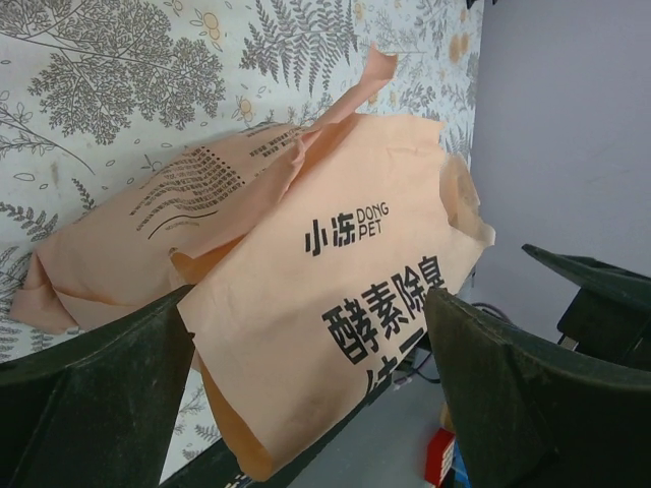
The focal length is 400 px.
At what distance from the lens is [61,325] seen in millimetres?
217

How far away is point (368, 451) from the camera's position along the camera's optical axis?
59.1 centimetres

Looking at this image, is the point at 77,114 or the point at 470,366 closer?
the point at 470,366

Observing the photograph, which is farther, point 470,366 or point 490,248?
point 490,248

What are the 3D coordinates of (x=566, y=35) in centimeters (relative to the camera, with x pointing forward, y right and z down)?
(62.1, 39.2, -33.5)

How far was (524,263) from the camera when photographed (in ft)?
2.511

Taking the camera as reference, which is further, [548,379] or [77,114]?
[77,114]

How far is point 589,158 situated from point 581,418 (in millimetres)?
734

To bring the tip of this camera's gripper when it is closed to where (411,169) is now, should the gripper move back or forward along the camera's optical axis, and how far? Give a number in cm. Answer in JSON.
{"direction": "forward", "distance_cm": 5.2}

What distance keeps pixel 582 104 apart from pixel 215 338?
73.4cm

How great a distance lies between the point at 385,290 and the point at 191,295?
8.9cm

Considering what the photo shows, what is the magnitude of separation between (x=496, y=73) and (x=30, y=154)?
28.39 inches

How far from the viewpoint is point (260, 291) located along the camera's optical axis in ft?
0.431

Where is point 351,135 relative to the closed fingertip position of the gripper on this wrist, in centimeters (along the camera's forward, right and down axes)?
(1.7, 1.5, -6.5)

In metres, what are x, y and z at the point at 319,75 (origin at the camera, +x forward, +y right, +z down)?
(0.358, 0.002, -0.155)

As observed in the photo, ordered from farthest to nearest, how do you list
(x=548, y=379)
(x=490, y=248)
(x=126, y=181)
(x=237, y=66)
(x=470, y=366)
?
(x=490, y=248), (x=237, y=66), (x=126, y=181), (x=470, y=366), (x=548, y=379)

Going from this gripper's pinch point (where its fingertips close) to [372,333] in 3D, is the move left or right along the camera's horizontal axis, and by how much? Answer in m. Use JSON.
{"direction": "right", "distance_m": 0.024}

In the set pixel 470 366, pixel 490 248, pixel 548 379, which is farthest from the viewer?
pixel 490 248

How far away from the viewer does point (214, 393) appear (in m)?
0.122

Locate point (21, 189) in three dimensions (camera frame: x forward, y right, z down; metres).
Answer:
(0.200, -0.150, -0.029)

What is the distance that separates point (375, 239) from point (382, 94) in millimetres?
319

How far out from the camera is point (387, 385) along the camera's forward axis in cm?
59.9

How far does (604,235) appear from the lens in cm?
66.6

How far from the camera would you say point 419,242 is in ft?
0.675

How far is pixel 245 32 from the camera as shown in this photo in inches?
11.32

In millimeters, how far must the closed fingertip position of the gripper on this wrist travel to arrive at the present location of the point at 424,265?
81

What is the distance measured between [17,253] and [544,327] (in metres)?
0.840
